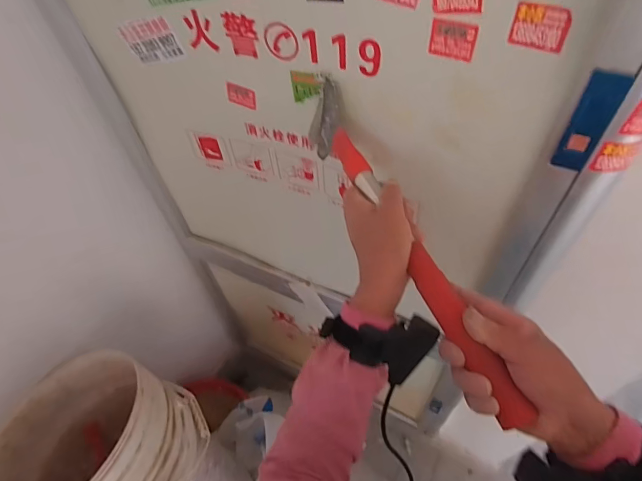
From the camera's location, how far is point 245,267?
0.83 m

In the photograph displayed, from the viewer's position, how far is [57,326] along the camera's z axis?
3.688 ft

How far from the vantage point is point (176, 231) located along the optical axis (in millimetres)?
859

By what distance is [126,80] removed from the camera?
566 millimetres

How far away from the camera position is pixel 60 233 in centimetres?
107.9

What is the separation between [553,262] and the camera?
1.512ft

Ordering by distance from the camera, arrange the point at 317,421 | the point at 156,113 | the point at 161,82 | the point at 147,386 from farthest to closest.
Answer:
the point at 147,386 → the point at 156,113 → the point at 161,82 → the point at 317,421

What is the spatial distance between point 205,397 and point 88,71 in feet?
2.96

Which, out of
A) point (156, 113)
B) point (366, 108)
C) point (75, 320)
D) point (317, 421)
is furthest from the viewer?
point (75, 320)

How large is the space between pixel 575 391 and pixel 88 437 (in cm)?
85.8

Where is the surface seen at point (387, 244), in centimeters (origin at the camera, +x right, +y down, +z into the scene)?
(6.2, 0.4, 37.9)

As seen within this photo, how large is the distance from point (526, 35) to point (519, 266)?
0.843 ft

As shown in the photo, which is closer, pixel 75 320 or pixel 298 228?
pixel 298 228

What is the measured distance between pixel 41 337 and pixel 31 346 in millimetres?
35

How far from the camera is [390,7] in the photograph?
358 millimetres

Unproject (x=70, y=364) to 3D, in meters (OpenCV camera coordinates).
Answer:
(-0.473, 0.233, 0.767)

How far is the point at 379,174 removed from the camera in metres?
0.50

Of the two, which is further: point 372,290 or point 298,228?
point 298,228

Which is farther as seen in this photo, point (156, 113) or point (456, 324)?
point (156, 113)

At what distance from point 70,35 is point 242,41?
0.27 metres

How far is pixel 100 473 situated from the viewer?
0.58 metres

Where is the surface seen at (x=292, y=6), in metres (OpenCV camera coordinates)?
(-0.028, -0.230, 0.399)

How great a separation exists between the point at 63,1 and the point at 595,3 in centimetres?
57.2
